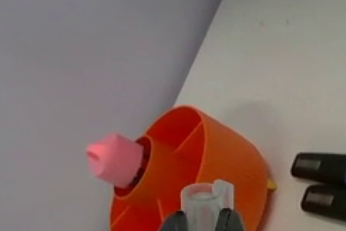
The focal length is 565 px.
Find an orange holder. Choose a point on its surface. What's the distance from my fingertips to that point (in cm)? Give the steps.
Where the fingertips would meet: at (206, 226), depth: about 14.9 cm
Orange holder: at (238, 166), depth: about 48.8 cm
Forward = object depth - fingertip depth = 48.8 - 14.9 = 33.9 cm
Right of the fingertips: about 1.6 cm
Down from the fingertips: about -0.8 cm
Straight-line distance = sqrt(forward^2 + right^2 + down^2) = sqrt(33.9^2 + 1.6^2 + (-0.8)^2) = 33.9 cm
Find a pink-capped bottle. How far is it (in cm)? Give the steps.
Pixel: (113, 157)
Opposite edges: (86, 150), (139, 169)
Size in the image = sqrt((139 - 86)^2 + (169 - 150)^2) = 56 px
Actual size: about 4.9 cm
Distance = focal length * actual size / size in the image = 565 * 4.9 / 56 = 49.4 cm
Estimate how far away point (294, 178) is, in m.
0.511
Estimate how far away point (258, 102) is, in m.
0.614
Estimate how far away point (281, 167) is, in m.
0.534
